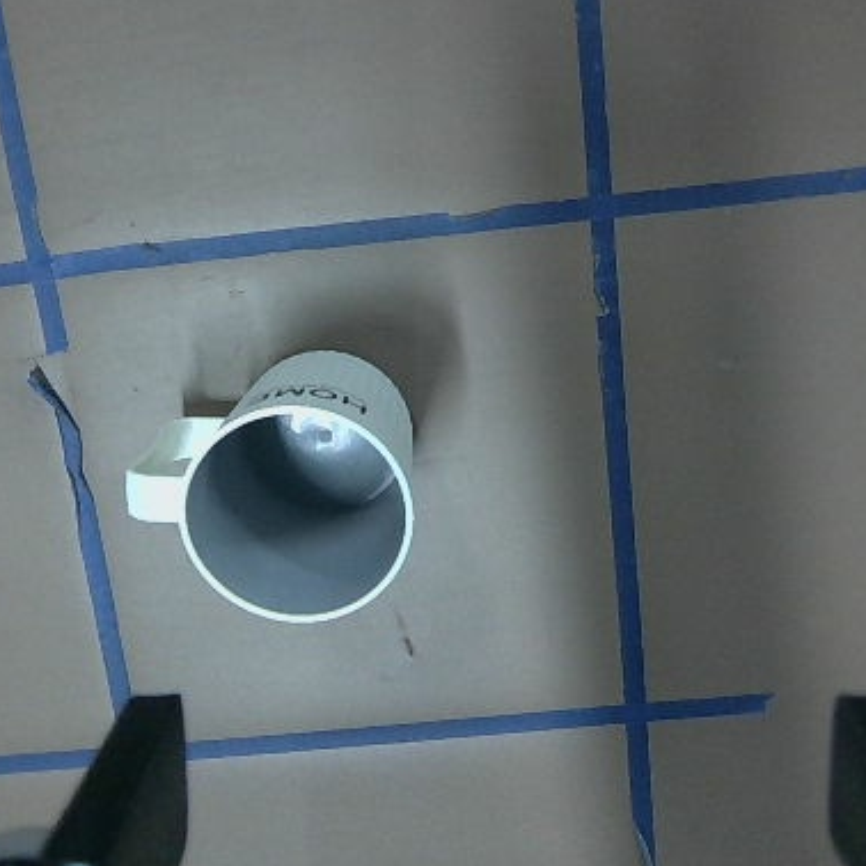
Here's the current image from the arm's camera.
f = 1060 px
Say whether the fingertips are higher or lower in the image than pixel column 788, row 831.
The fingertips are higher in the image.
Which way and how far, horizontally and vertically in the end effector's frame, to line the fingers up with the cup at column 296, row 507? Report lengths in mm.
To line the gripper up with the cup at column 296, row 507 in its own frame, it should move 66 mm left and 48 mm down.
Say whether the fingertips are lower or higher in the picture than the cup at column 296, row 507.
In the picture, the fingertips appear lower than the cup at column 296, row 507.
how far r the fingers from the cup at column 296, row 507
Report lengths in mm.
The fingertips are 313 mm from the cup at column 296, row 507.
